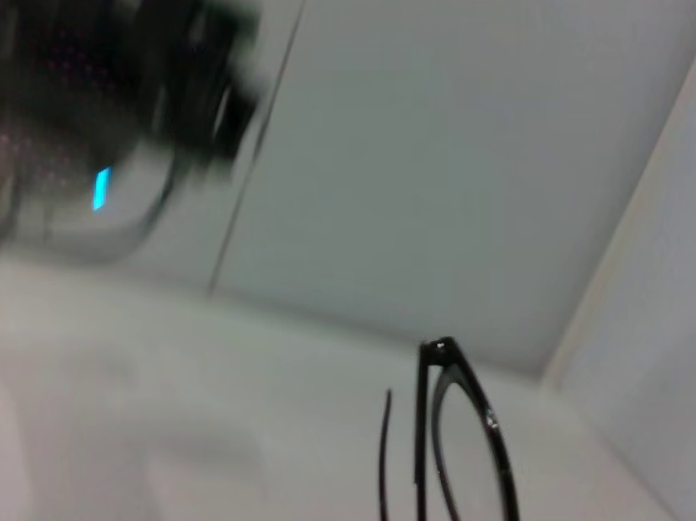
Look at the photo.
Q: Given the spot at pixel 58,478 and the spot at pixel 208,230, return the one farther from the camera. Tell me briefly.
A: The spot at pixel 208,230.
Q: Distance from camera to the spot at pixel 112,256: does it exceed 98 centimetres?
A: No.
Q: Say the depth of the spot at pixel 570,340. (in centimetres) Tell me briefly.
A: Around 74.5 centimetres.
